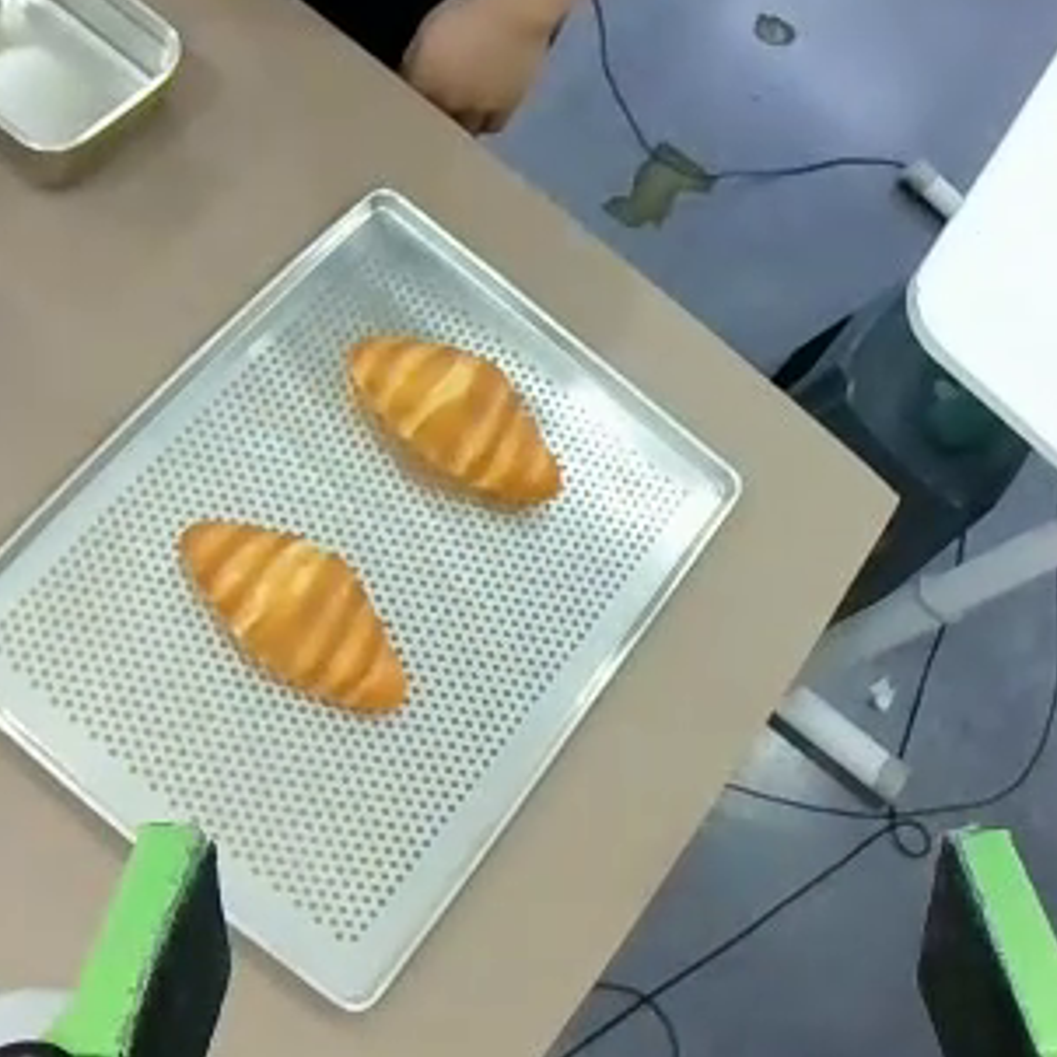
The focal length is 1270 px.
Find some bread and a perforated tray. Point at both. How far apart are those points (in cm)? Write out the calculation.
Bread: pixel (285, 596), depth ≈ 64.9 cm
Perforated tray: pixel (348, 820), depth ≈ 66.4 cm
Offset in the image plane ≈ 12.6 cm
Depth offset = 66.4 - 64.9 = 1.5 cm
Distance = √(offset in the image plane² + depth offset²) = √(12.6² + 1.5²) = 12.7 cm
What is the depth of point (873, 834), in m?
1.733
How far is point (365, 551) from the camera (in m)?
0.721
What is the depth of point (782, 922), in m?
1.650
